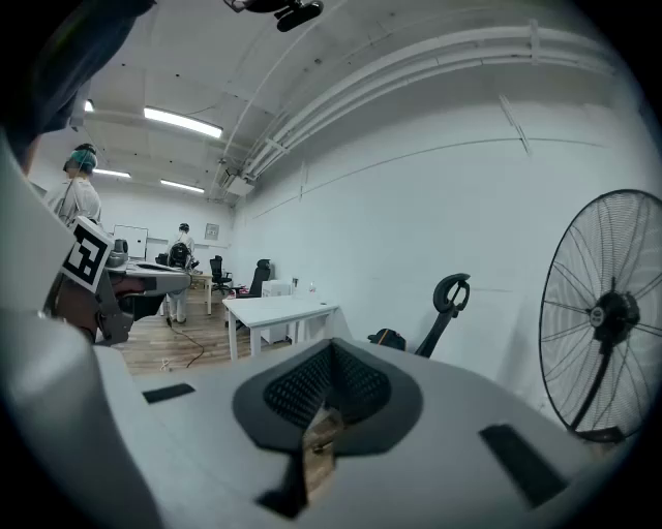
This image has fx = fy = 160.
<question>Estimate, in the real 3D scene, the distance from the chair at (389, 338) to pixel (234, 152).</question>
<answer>The straight-line distance between the chair at (389, 338) and pixel (234, 152) is 4.16 m.</answer>
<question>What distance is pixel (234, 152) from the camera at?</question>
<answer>Relative to the camera, pixel (234, 152) sits at a depth of 2.63 m.</answer>
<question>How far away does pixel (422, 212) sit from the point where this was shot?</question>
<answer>The camera sees pixel (422, 212) at a depth of 1.04 m.</answer>
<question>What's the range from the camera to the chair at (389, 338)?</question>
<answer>In this image, the depth of the chair at (389, 338) is roughly 0.95 m.</answer>
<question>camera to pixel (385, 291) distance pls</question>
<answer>The distance from the camera to pixel (385, 291) is 1.20 m.</answer>
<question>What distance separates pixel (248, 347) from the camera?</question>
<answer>The distance from the camera to pixel (248, 347) is 1.73 m.</answer>
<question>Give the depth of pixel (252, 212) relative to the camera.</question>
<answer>Pixel (252, 212) appears at a camera distance of 3.63 m.</answer>
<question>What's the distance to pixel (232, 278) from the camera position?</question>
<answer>Looking through the camera, pixel (232, 278) is about 4.55 m away.</answer>
